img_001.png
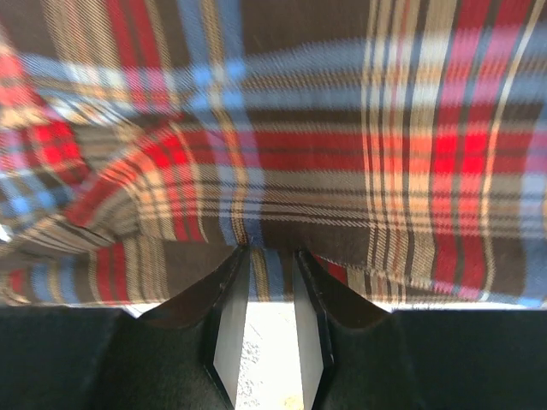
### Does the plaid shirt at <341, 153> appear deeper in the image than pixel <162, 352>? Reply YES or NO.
YES

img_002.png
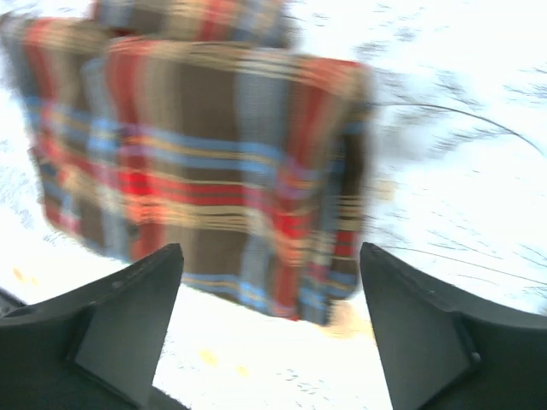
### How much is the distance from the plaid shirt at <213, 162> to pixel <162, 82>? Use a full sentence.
The distance from the plaid shirt at <213, 162> to pixel <162, 82> is 55 mm.

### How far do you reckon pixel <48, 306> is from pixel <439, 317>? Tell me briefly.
Pixel <48, 306> and pixel <439, 317> are 93 mm apart.

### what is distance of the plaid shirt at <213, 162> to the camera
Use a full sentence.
The range from the camera to the plaid shirt at <213, 162> is 214 mm.

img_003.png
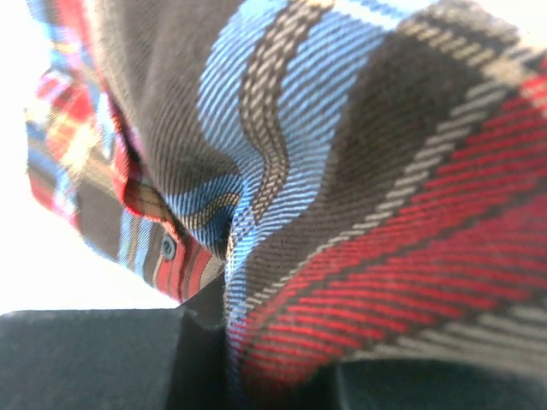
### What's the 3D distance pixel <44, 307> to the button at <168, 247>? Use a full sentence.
The distance separating pixel <44, 307> and the button at <168, 247> is roughly 193 mm.

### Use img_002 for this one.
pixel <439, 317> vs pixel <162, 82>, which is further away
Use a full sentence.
Depth comparison of pixel <439, 317> and pixel <162, 82>: the farther is pixel <162, 82>.

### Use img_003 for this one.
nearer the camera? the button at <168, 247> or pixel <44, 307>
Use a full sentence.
Between the button at <168, 247> and pixel <44, 307>, the one closer to the camera is the button at <168, 247>.

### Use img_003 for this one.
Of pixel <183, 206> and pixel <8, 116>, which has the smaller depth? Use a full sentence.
Between pixel <183, 206> and pixel <8, 116>, the lens is nearest to pixel <183, 206>.

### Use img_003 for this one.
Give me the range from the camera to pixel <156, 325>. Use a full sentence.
From where the picture was taken, pixel <156, 325> is about 33 mm away.

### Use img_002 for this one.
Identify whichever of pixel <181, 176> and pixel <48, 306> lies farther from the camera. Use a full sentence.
Between pixel <181, 176> and pixel <48, 306>, the more distant from the lens is pixel <181, 176>.

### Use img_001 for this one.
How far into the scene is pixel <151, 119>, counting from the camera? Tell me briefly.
Looking through the camera, pixel <151, 119> is about 138 mm away.

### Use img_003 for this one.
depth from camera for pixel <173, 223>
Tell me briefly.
The camera is separated from pixel <173, 223> by 161 mm.

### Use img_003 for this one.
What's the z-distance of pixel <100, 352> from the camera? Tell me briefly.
From the lens, pixel <100, 352> is about 31 mm away.

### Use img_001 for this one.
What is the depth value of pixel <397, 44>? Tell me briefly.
The distance between the lens and pixel <397, 44> is 109 mm.

